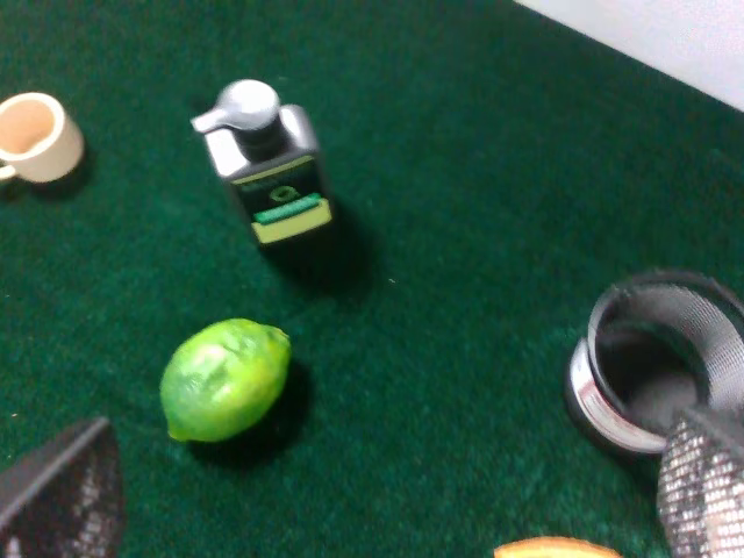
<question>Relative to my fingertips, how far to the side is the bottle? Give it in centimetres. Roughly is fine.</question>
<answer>left 6 centimetres</answer>
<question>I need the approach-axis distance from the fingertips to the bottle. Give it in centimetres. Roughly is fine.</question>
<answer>approximately 30 centimetres</answer>
